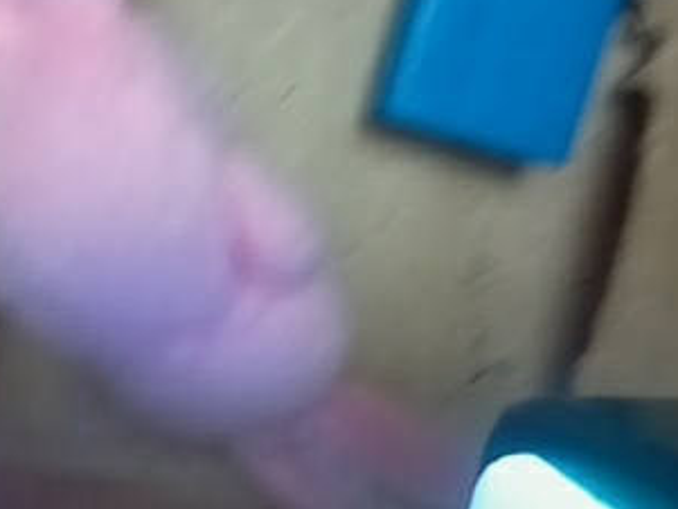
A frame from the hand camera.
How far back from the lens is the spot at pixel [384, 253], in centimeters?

About 11.7 centimeters

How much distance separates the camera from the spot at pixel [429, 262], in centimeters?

About 11.9 centimeters

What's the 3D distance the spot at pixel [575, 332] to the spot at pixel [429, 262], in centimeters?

About 2.6 centimeters

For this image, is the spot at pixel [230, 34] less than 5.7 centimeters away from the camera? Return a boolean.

False

